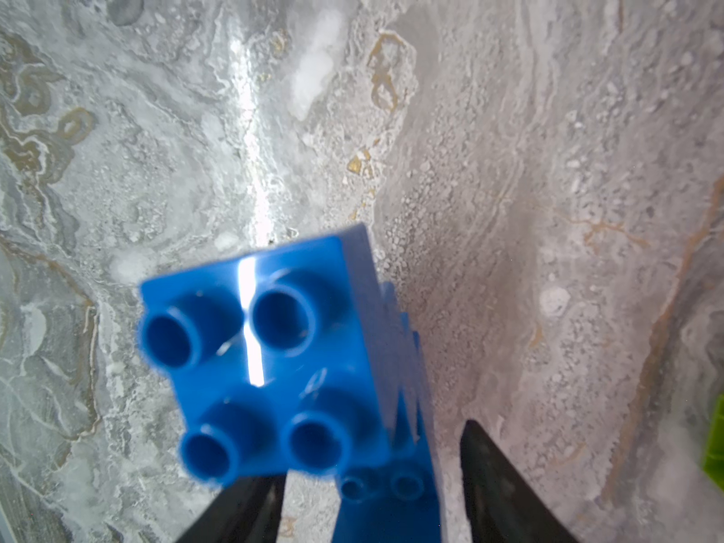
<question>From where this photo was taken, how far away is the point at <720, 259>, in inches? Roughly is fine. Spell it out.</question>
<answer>four inches</answer>
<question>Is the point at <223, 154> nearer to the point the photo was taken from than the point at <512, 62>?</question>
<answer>no</answer>
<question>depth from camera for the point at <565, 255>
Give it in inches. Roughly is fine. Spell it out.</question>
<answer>four inches</answer>
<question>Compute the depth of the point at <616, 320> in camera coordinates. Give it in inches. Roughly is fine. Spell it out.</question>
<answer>four inches</answer>
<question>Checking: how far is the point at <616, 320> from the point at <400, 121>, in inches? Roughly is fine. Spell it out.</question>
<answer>four inches</answer>
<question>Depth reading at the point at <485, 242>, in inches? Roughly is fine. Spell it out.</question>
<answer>four inches</answer>
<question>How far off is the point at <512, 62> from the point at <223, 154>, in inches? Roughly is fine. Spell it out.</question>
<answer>four inches</answer>
